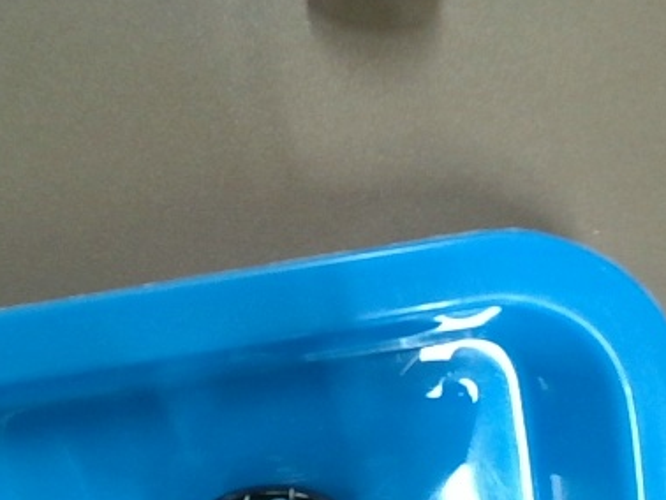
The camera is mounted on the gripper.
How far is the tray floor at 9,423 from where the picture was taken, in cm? 15.5
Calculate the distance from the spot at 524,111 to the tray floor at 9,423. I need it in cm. 13.8
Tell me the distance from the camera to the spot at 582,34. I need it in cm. 15.7
